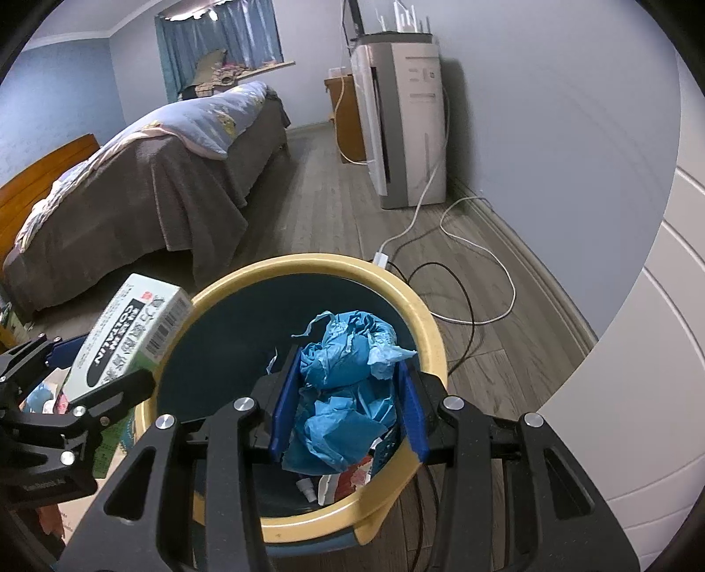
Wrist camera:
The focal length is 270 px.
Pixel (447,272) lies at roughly 0.623 m from the camera.
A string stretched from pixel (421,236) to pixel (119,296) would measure 0.727 m.
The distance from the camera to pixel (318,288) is 0.280 m.
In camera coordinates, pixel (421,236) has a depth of 0.748 m.
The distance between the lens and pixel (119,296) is 0.136 m.
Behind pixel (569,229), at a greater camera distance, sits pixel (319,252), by 0.395 m.
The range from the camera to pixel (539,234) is 0.468 m.
